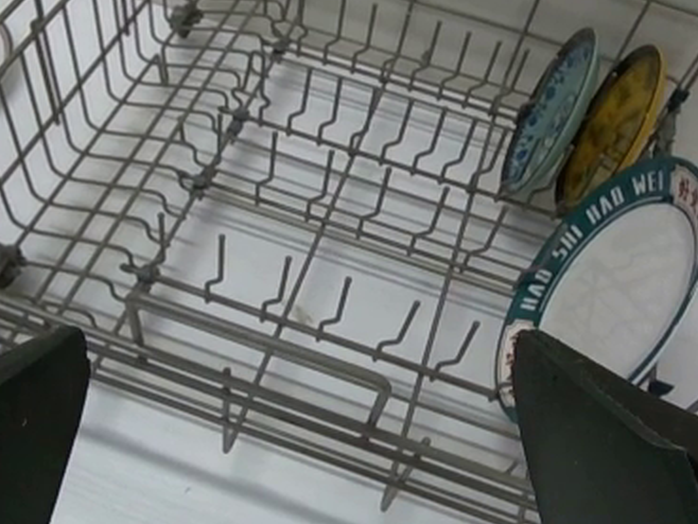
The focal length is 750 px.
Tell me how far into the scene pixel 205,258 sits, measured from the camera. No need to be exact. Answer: about 0.60m
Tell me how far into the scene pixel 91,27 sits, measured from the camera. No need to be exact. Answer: about 0.75m
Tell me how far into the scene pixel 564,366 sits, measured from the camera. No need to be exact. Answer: about 0.12m
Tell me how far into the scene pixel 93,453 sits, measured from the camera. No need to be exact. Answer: about 0.51m
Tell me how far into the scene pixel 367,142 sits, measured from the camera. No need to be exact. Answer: about 0.69m
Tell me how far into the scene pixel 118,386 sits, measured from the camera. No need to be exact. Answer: about 0.54m
